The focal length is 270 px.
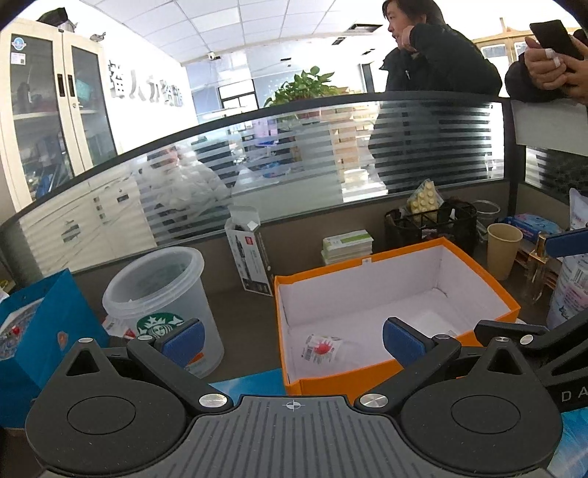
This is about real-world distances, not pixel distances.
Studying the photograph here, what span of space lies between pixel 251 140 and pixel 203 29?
355.5 centimetres

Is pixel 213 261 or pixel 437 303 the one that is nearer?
pixel 437 303

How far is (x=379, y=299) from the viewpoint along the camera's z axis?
0.447m

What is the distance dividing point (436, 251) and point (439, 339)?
0.376 metres

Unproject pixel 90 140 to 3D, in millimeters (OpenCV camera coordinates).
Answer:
(-909, -502, 894)

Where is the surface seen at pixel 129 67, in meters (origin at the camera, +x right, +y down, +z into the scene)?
(-1.588, -1.787, 1.815)

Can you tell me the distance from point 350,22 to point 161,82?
9.968 ft

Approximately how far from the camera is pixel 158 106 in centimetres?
261.4

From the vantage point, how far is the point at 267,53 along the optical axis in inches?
153.94

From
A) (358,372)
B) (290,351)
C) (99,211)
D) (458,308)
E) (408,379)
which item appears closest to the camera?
(408,379)

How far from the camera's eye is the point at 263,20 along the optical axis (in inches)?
107.49

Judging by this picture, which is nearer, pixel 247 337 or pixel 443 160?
pixel 247 337

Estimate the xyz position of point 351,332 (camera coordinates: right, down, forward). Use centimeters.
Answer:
(8.9, 12.4, 41.4)

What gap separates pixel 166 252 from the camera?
40.1cm

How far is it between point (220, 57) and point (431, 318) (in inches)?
198.85

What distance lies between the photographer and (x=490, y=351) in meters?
0.071

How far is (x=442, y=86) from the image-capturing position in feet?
1.615

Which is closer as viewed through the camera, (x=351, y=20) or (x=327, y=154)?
(x=327, y=154)

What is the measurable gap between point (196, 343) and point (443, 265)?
16.79 inches

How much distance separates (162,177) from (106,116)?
3.341 ft

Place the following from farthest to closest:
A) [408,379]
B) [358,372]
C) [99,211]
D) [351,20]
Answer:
1. [351,20]
2. [99,211]
3. [358,372]
4. [408,379]

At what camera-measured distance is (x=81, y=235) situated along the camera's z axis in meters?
0.508

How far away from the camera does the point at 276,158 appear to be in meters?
0.496
